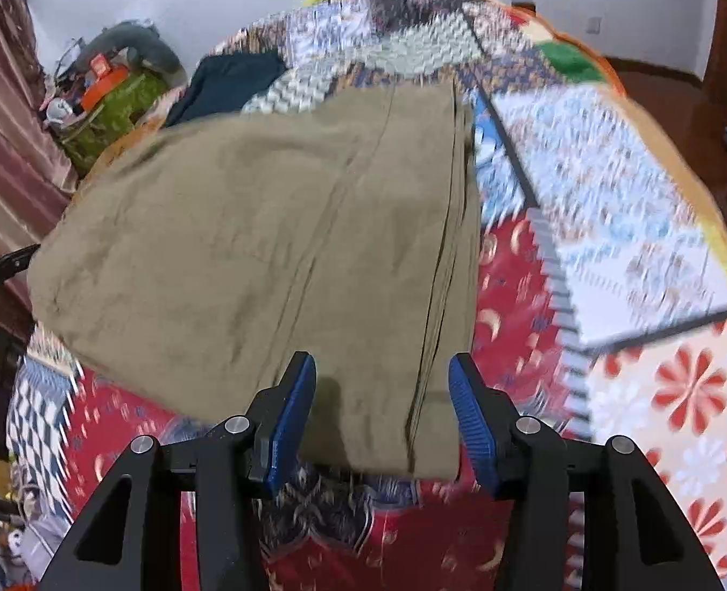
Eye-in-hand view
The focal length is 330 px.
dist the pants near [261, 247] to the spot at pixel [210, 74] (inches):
22.2
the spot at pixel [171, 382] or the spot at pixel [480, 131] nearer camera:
spot at pixel [171, 382]
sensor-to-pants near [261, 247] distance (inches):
6.7
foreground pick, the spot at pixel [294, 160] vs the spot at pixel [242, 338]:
spot at pixel [242, 338]
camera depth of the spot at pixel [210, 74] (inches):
19.2
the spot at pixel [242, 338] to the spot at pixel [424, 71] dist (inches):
17.0
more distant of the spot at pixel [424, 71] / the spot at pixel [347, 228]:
spot at pixel [424, 71]
